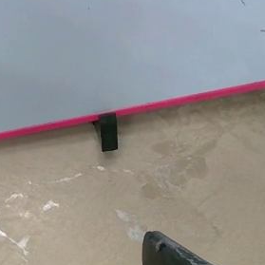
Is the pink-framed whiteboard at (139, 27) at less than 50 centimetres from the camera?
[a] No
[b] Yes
[b]
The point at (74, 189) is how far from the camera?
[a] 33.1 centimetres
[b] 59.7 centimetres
[a]
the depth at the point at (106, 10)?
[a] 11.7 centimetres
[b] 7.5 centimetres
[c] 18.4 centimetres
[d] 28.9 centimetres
[d]
